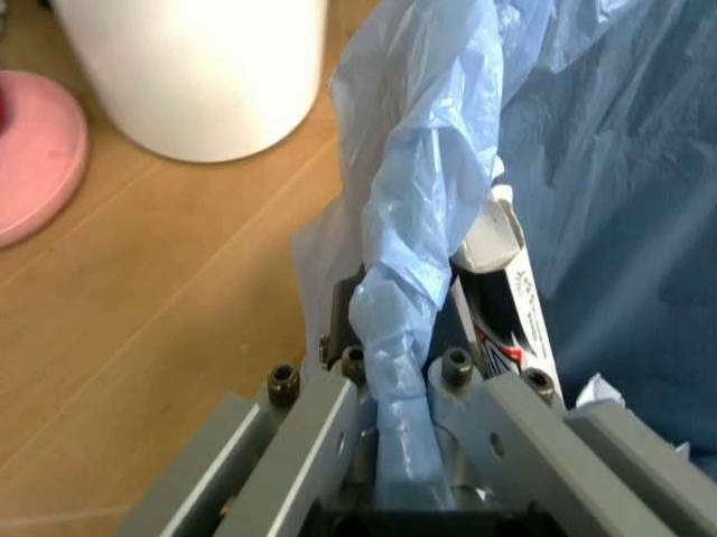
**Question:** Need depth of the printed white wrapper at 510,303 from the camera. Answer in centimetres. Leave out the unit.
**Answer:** 15.1

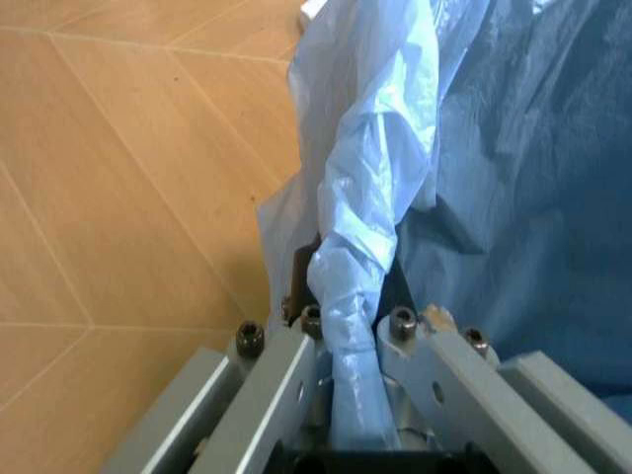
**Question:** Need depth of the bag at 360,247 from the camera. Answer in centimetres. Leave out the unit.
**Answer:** 9.7

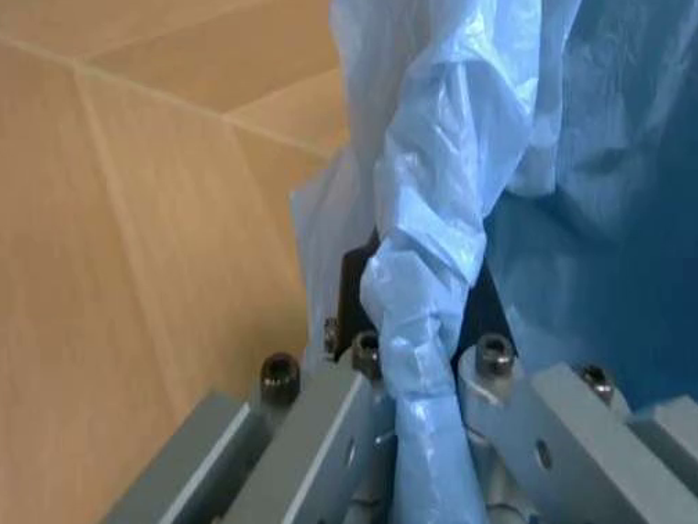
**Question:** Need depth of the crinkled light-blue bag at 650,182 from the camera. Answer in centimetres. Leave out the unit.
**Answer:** 19.7

